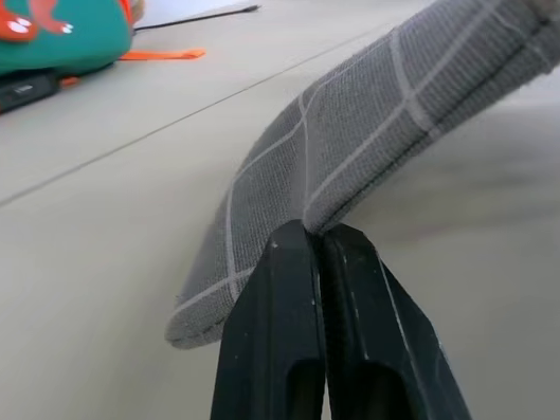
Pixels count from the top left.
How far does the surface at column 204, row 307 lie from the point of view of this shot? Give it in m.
~0.107 m.

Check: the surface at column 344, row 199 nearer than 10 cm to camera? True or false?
True.

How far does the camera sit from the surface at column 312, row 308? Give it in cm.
~6.4 cm.

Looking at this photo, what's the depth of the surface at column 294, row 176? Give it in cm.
~10.9 cm.

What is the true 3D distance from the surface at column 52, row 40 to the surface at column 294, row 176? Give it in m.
~0.395 m.

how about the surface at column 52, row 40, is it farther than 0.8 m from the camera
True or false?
False.

